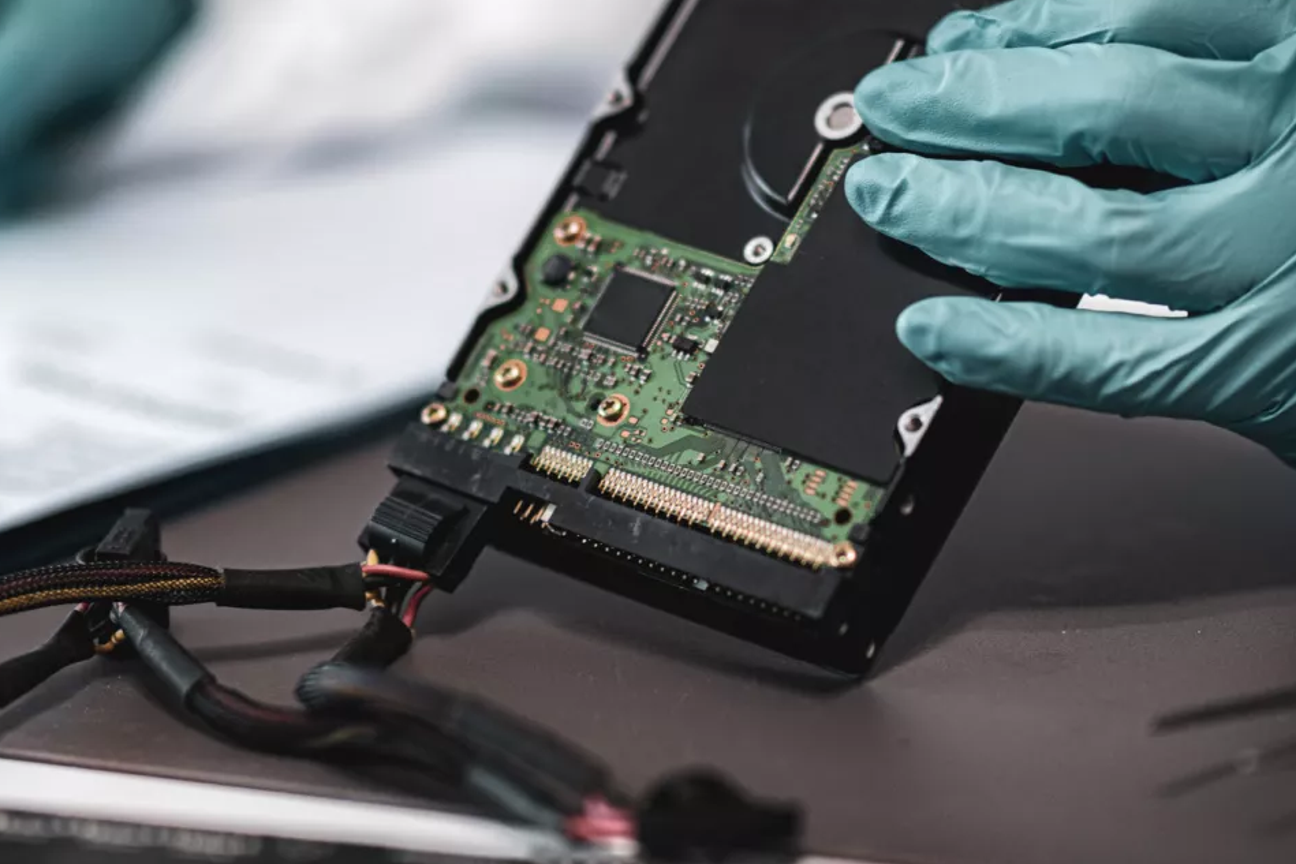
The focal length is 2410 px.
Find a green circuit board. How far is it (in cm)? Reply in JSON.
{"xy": [637, 385], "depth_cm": 47.6}
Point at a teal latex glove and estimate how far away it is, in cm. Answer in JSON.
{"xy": [1259, 239], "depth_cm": 46.2}
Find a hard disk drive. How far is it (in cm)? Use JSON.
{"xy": [731, 306], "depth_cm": 47.7}
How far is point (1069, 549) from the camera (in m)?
0.504
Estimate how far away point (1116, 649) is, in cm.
46.5
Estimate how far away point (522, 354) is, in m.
0.493
